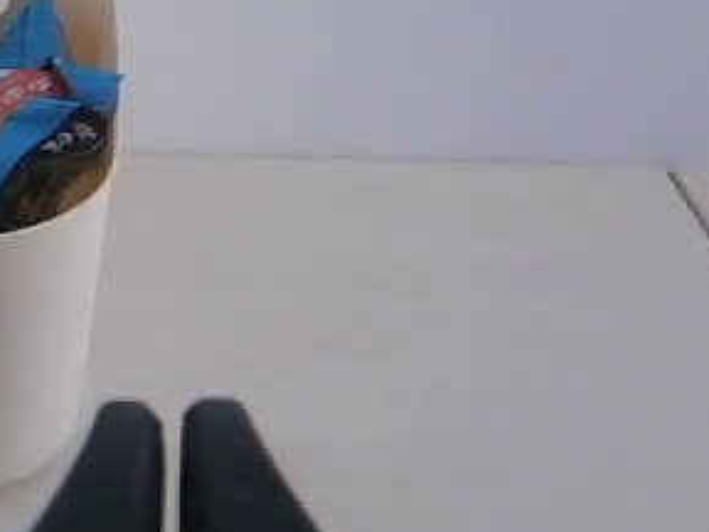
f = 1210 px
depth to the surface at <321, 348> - 59.1 centimetres.
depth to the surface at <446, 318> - 62.3 centimetres.
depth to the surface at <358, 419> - 56.0 centimetres.
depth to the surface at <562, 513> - 53.9 centimetres.
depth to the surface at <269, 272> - 62.8 centimetres.
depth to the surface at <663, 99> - 71.9 centimetres.
